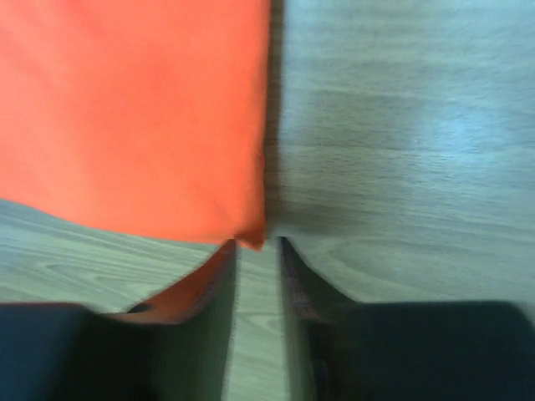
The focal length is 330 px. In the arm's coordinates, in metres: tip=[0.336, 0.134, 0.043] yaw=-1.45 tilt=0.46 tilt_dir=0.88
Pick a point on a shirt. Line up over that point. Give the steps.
Shirt: at (134, 109)
Spot straight below the gripper: (260, 240)
Gap right in the image ≈ -0.049 m
Gap up in the image ≈ 0.058 m
Image right, in the arm's axes = (cos(yaw), sin(yaw)) = (cos(-1.45), sin(-1.45)) = (0.121, -0.993)
Image up, in the arm's axes = (-sin(yaw), cos(yaw)) = (0.993, 0.121)
Move = gap right × image right + gap up × image up = -0.049 × (0.121, -0.993) + 0.058 × (0.993, 0.121) = (0.052, 0.056) m
Target = tip + move = (0.336, 0.134) + (0.052, 0.056) = (0.388, 0.190) m
Length of the move = √(0.052² + 0.056²) = 0.076 m
Lined up before the move (within 0.02 m)? 0.076 ≥ 0.02, so no
